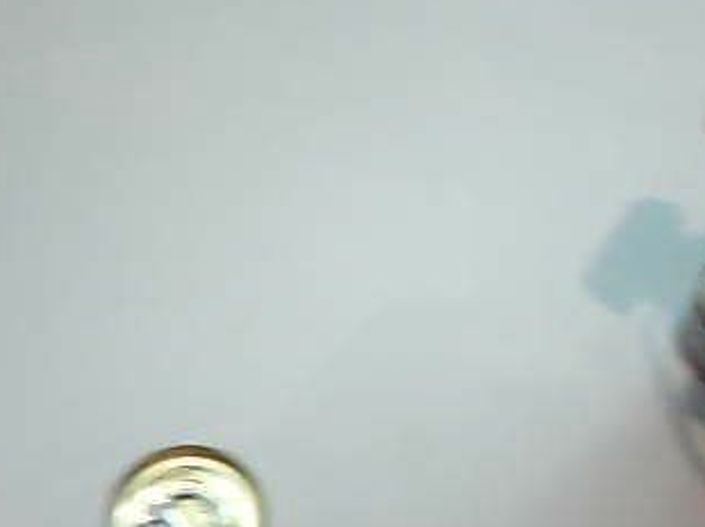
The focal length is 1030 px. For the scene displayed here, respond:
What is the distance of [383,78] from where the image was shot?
576 mm

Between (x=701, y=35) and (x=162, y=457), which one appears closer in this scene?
(x=162, y=457)

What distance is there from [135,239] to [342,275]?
0.098m

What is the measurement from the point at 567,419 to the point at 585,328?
0.052 meters

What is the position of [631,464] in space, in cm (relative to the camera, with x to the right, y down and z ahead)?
(11.8, 8.5, 44.2)

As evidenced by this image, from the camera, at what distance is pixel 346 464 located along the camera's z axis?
426 millimetres

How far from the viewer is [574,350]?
47.6 cm

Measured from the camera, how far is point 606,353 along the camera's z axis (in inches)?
18.77

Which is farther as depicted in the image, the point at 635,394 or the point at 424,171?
the point at 424,171

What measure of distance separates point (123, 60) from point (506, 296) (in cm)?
24.4

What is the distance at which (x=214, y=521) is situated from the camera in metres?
0.330

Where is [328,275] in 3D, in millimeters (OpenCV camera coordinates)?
(-11, 6, 484)

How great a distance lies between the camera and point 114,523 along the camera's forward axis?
0.327 metres

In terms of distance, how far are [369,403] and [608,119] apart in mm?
239

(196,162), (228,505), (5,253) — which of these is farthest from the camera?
(196,162)

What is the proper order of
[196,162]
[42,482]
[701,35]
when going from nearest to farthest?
[42,482] < [196,162] < [701,35]

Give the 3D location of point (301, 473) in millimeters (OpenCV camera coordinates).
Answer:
(-21, 85, 421)

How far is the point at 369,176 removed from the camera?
52.8 cm

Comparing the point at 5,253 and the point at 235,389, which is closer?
the point at 235,389

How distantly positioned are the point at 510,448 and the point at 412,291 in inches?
3.45

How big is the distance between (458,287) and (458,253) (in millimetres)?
21

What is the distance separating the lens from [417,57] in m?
0.591

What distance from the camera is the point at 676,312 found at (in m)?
0.498
